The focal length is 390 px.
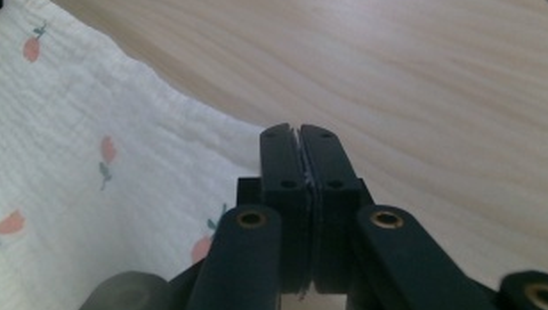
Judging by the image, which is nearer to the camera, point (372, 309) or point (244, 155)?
point (372, 309)

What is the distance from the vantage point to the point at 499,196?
0.561 ft

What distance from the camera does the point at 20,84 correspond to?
237 millimetres

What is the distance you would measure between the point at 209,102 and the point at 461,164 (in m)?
0.140

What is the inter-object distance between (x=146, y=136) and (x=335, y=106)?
0.343ft

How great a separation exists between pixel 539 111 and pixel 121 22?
0.940 feet

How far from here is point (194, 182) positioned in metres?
0.192

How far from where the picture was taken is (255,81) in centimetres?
23.6

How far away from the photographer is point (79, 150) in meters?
0.218

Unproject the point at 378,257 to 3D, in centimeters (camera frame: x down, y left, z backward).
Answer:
(1.6, -1.6, -6.3)

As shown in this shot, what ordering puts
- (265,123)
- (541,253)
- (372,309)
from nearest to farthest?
(372,309) → (541,253) → (265,123)

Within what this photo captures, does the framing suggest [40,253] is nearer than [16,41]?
Yes

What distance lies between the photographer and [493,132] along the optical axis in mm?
188

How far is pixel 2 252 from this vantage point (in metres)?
0.199

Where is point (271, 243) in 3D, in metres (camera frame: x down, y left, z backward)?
(0.014, 0.001, -0.065)

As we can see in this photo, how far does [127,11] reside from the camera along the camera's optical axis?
1.006 ft

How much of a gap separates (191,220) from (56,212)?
3.22 inches

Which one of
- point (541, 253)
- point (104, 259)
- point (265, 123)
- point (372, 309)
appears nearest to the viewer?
point (372, 309)

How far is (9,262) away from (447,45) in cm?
26.5

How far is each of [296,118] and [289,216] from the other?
0.456 feet

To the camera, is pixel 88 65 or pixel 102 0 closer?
pixel 88 65

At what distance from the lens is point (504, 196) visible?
170 mm

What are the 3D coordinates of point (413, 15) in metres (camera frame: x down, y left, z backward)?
(-0.089, -0.088, -0.243)
